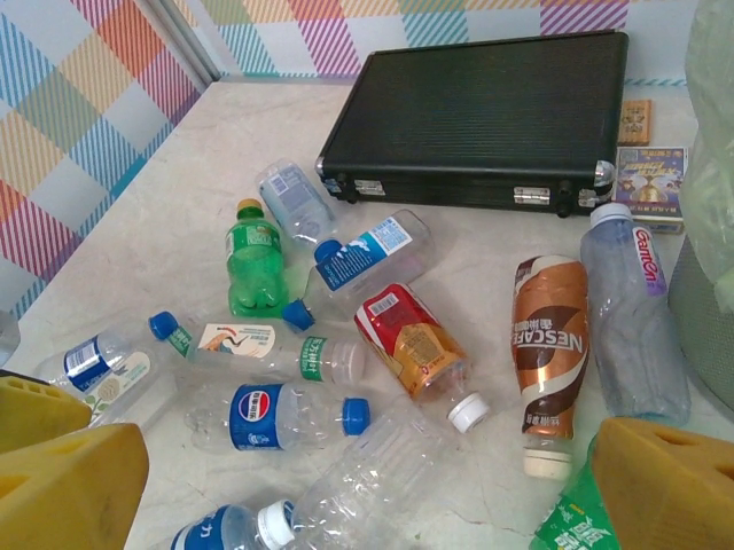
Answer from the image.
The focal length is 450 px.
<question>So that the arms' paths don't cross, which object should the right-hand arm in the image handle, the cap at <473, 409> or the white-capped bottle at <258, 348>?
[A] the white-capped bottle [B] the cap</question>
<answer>[B]</answer>
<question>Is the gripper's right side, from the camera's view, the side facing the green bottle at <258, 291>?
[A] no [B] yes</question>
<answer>[A]</answer>
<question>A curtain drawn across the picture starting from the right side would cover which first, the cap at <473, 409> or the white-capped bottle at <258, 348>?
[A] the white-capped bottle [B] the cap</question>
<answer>[B]</answer>
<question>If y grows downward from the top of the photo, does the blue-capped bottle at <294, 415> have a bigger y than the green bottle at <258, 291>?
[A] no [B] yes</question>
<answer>[B]</answer>
